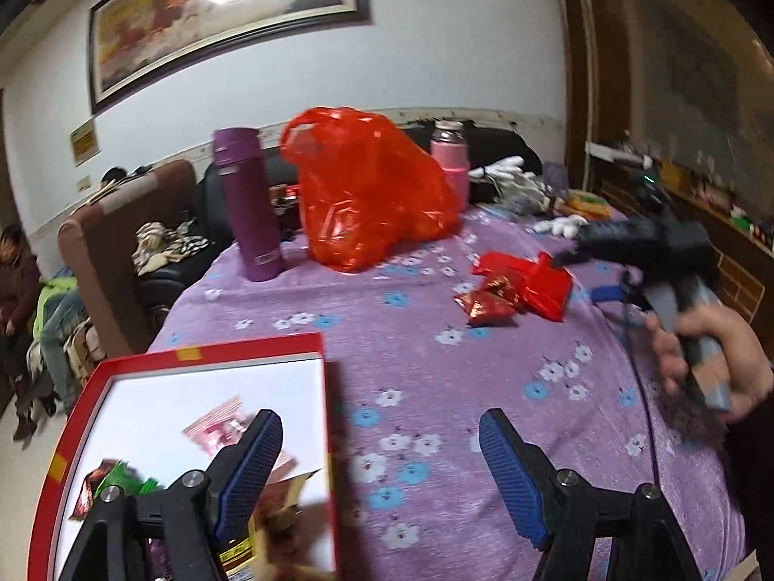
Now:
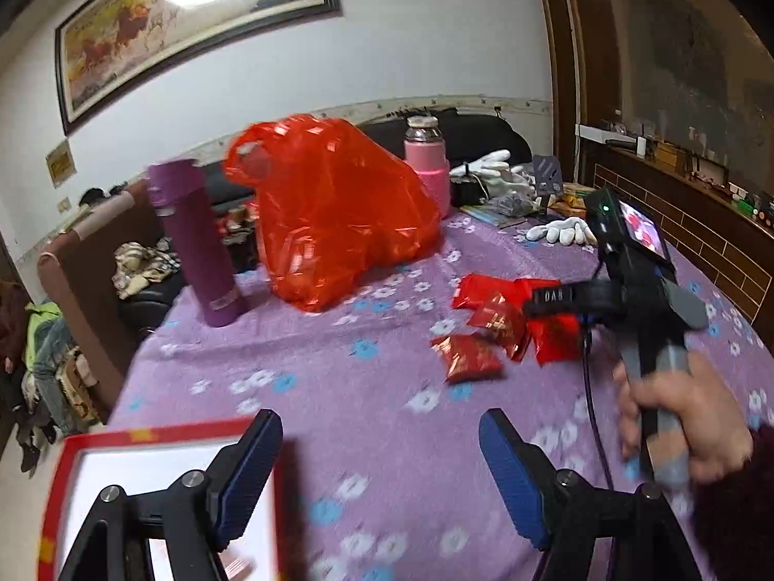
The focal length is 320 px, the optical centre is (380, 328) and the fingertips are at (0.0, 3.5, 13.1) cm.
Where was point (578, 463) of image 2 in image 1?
[581, 390]
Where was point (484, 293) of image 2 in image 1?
[500, 265]
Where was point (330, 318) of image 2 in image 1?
[364, 277]
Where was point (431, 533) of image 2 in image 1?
[462, 433]
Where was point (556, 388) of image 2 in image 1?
[558, 337]
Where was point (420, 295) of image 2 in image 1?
[443, 264]
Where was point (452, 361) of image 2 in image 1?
[472, 309]
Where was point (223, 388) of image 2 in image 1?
[267, 325]
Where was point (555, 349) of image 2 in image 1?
[556, 312]
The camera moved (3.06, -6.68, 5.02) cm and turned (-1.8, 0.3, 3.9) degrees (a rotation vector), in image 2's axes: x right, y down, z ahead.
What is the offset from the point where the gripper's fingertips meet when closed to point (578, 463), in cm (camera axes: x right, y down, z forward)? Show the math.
Same point in image 1: (581, 390)
Lens distortion: too large to triangulate
Depth by eye ≈ 19.4 cm
Right of the camera ≈ 15.2 cm
Down from the camera ≈ 10.3 cm
From the fingertips = (right, down, depth) − fingertips = (15.2, 10.3, 19.4) − (0.0, 3.5, 13.1) = (15.2, 6.8, 6.3) cm
If I closed now, would that point be between the fingertips? no
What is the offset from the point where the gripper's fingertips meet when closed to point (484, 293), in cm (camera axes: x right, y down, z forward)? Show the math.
Same point in image 1: (500, 265)
Lens distortion: too large to triangulate
Depth by eye ≈ 34.5 cm
Right of the camera ≈ 11.8 cm
Down from the camera ≈ -4.0 cm
From the fingertips = (right, down, depth) − fingertips = (11.8, -4.0, 34.5) − (0.0, 3.5, 13.1) = (11.8, -7.5, 21.4) cm
If I closed now, would that point be between the fingertips? no
